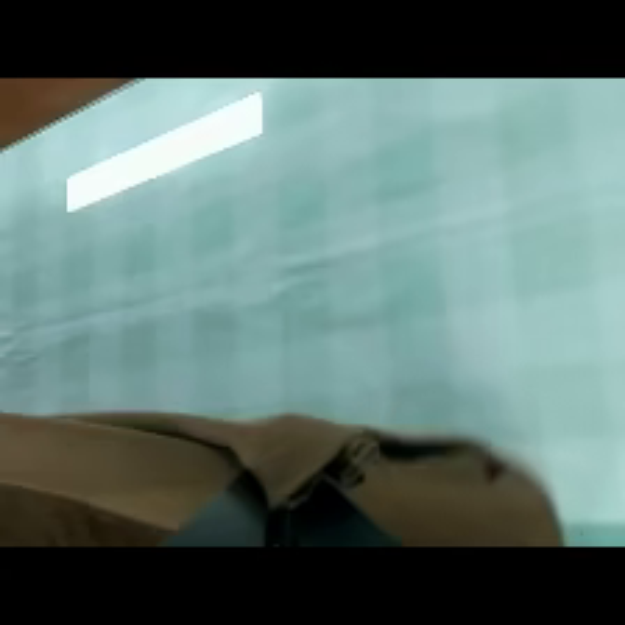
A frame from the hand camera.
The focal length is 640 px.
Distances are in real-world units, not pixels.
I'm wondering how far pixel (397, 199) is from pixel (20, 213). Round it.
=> 0.40 m.
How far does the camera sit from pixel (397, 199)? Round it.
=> 0.41 m.
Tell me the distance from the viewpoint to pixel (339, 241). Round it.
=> 0.43 m.
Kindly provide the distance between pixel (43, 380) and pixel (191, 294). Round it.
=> 0.19 m.
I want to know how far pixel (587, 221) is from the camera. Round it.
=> 0.35 m.
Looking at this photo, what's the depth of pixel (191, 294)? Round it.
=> 0.50 m.
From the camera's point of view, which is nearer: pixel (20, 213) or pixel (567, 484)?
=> Pixel (567, 484).
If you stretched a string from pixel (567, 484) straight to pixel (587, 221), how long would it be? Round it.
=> 0.14 m.
